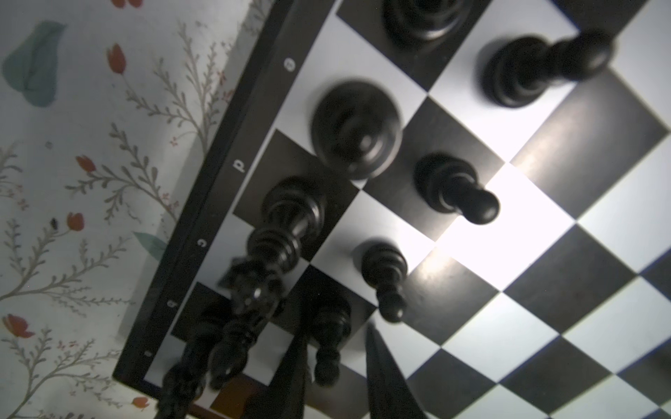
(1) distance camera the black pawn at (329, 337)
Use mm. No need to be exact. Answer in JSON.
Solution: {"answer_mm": 85}
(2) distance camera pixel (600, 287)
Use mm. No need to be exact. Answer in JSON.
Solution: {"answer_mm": 84}
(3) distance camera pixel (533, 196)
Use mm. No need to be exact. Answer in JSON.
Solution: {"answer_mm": 75}
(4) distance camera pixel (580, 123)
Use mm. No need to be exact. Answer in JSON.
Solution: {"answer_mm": 67}
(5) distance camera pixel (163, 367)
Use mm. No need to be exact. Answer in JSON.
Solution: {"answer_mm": 108}
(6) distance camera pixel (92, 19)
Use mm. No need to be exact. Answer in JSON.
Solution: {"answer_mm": 79}
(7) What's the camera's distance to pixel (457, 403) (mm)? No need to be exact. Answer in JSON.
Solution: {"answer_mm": 107}
